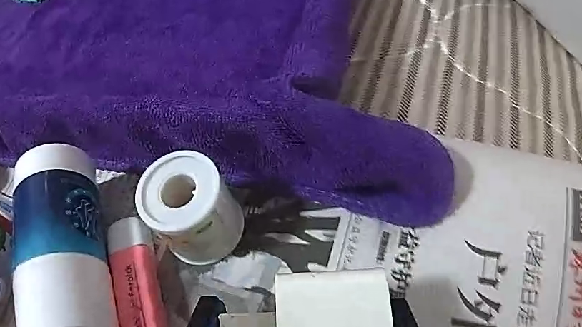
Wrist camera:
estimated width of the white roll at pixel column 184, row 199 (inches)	1.0
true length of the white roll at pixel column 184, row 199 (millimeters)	38
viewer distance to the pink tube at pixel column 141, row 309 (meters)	0.132
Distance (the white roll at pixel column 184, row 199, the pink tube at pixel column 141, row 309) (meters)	0.039
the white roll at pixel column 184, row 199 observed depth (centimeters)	13.8
